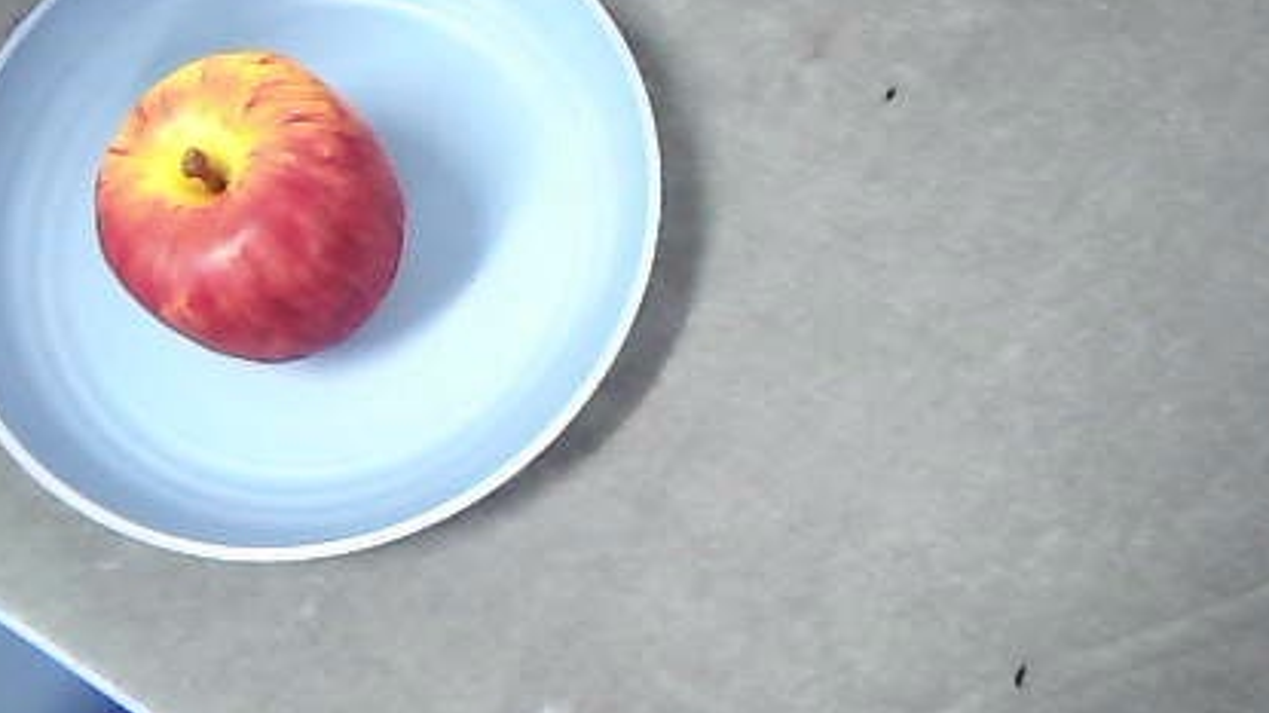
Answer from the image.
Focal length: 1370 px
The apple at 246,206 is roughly 7.5 centimetres across.
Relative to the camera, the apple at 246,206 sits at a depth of 32.3 centimetres.
